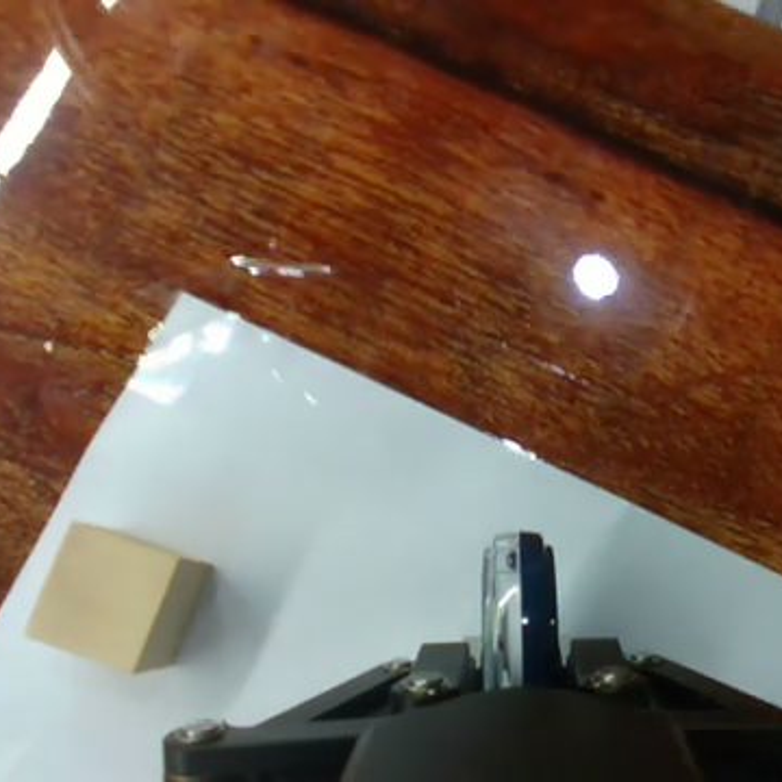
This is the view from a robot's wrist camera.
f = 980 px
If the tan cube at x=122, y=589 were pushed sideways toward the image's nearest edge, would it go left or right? Left.
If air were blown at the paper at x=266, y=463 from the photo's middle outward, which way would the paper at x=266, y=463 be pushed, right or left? Left.
